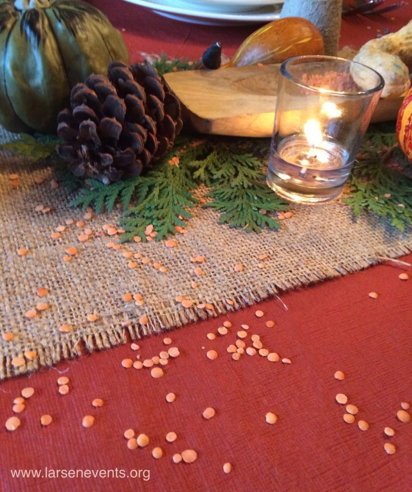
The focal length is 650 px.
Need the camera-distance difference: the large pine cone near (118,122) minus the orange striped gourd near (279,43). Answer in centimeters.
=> -8.3
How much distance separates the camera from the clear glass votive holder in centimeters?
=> 32.0
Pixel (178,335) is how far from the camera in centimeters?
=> 25.4
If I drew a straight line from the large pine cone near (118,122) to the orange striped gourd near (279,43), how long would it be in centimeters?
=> 13.2
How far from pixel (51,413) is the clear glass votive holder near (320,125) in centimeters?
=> 18.6
